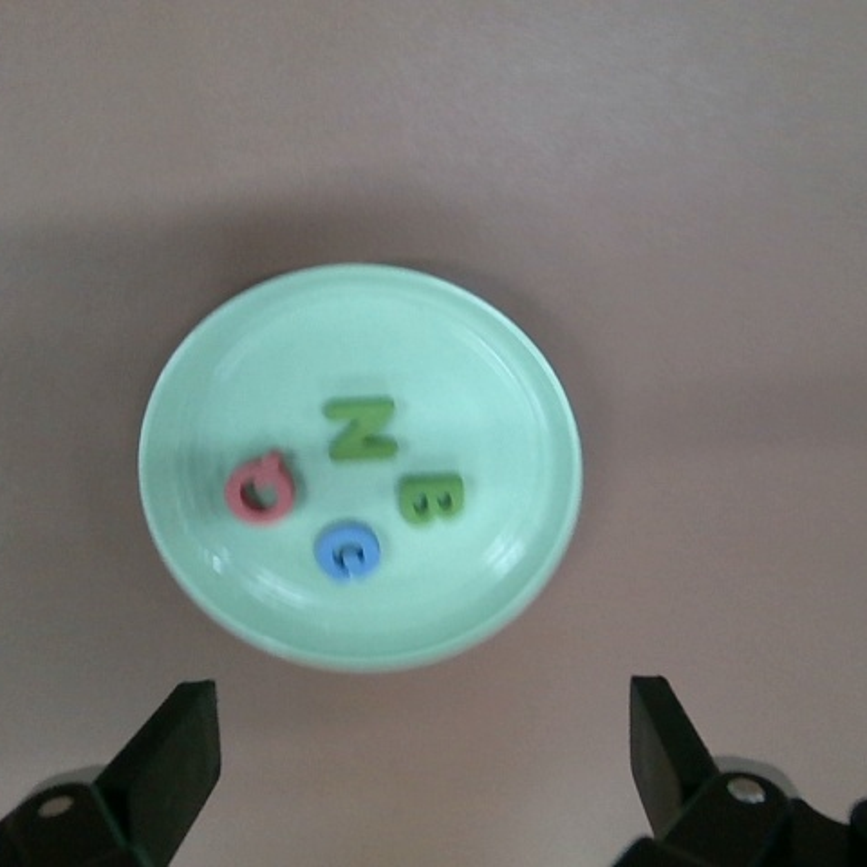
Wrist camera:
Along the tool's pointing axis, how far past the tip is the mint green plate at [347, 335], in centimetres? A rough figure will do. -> Roughly 16 cm.
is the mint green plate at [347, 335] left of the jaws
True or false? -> True
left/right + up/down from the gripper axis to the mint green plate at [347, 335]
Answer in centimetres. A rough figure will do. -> Left by 4 cm, then up by 9 cm.
